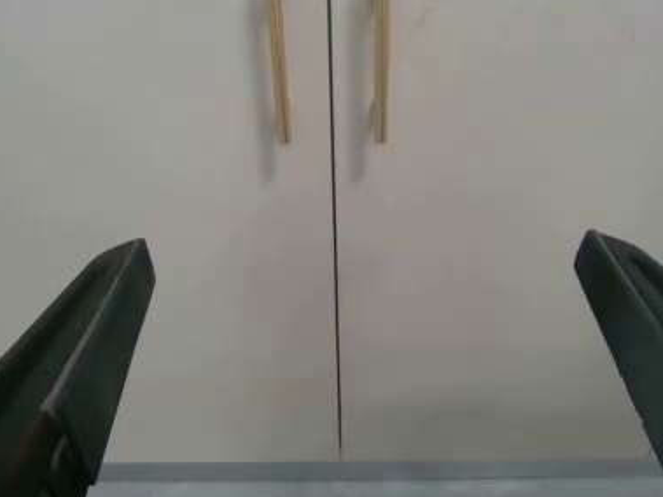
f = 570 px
Where along the depth axis is the surface at (355, 448), counting from the camera in inches? Round it. Digits only.

27

Where along the depth axis is the surface at (541, 167), counting from the camera in inches? Round it. Digits only.

19

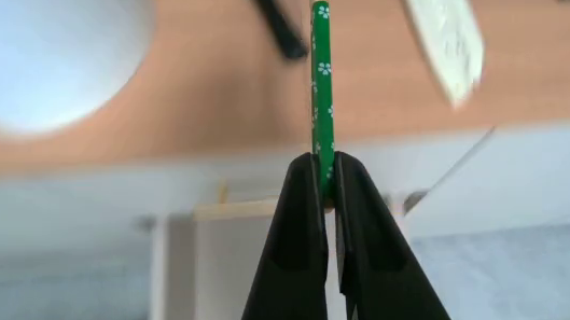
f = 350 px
Where along the depth axis is the surface at (164, 303), counting from the camera in inches? Round it. Digits only.

20

Where along the depth axis is the surface at (555, 94), counting from the camera in inches? Round it. Digits only.

9

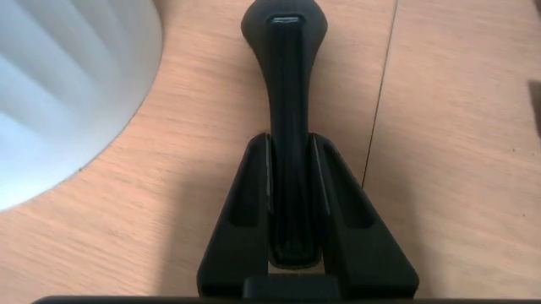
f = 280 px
Where along the depth axis is the surface at (136, 19), counting from the camera in inches? Round it. Digits only.

6

Where along the depth axis is the surface at (73, 37), counting from the camera in inches? Round it. Digits only.

5

